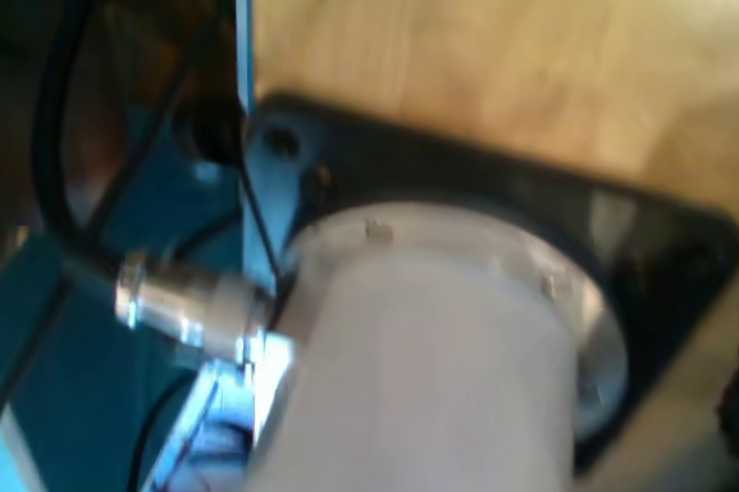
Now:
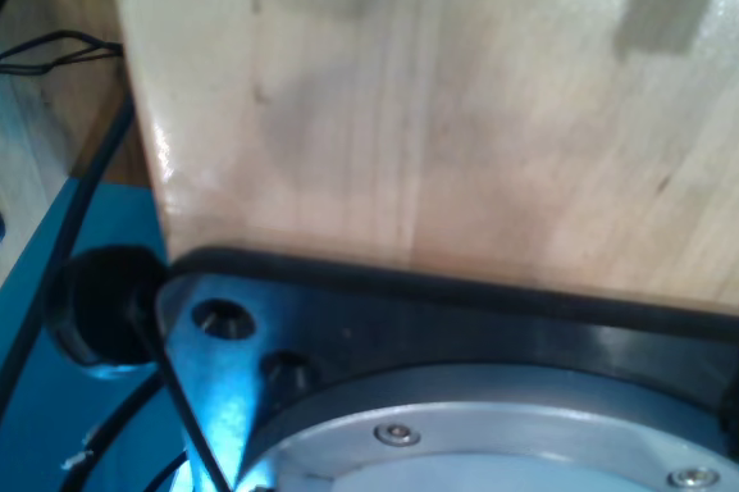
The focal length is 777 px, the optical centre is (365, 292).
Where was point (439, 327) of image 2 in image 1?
[410, 159]
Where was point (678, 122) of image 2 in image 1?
[550, 37]
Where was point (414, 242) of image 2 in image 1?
[401, 102]
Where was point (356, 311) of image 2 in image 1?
[362, 143]
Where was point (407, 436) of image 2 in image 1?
[382, 227]
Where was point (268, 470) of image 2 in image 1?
[295, 247]
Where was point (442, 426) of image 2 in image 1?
[403, 220]
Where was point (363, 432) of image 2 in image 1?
[356, 222]
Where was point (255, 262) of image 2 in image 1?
[305, 105]
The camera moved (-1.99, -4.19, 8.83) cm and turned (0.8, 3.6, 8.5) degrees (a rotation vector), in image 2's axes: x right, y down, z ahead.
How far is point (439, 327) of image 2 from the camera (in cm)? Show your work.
Same point in image 1: (410, 159)
Lens distortion: small
With the camera's turn undone = (410, 159) rotated by (-0.8, -3.6, -8.5) degrees = (342, 169)
Parallax in y = 169 - 327 = -158 px
Pixels from centre = 169 - 292 = -123 px
Depth = (focal length · move down - pixels from centre · move ahead) / parallax = (777 · (-4.19) - (-123) · 8.83) / (-158) = (-3255.63 - (-1086.09)) / (-158) = -2169.54 / (-158) = 13.7 cm
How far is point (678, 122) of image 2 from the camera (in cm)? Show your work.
Same point in image 1: (550, 37)
Lens distortion: small
With the camera's turn undone = (550, 37) rotated by (-0.8, -3.6, -8.5) degrees = (460, 31)
Parallax in x = 460 - 678 = -218 px
Pixels from centre = 460 - 365 = 95 px
Depth = (focal length · move right - pixels from centre · move ahead) / parallax = (777 · (-1.99) - 95 · 8.83) / (-218) = (-1546.23 - 838.85) / (-218) = -2385.08 / (-218) = 10.9 cm
